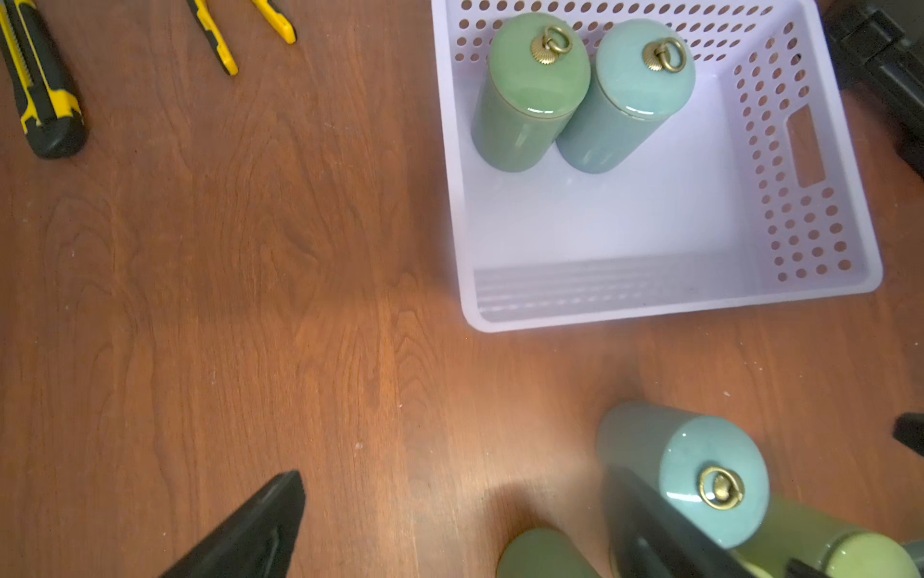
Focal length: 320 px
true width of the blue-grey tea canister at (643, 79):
6 centimeters.
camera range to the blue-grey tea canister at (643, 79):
24 centimeters.
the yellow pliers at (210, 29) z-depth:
29 centimeters.
